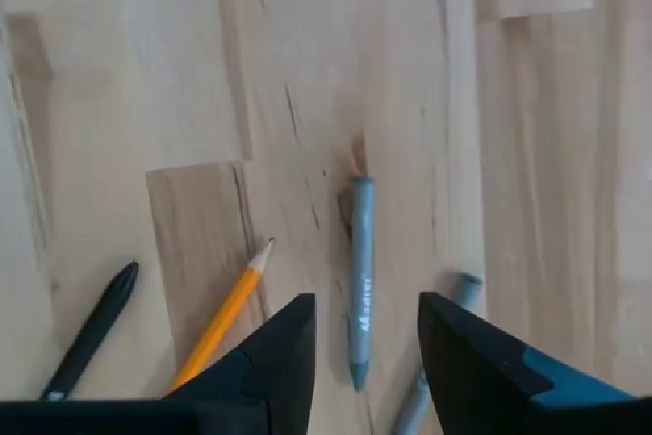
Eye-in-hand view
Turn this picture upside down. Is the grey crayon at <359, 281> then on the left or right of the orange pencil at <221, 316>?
left
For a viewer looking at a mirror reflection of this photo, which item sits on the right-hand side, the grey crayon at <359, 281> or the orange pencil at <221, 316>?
the orange pencil
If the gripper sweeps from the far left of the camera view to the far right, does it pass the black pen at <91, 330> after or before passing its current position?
before
